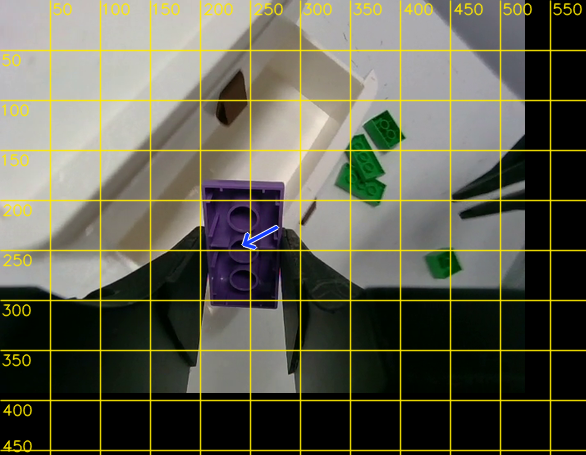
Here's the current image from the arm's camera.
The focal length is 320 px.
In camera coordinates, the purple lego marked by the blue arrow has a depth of 14.1 cm.
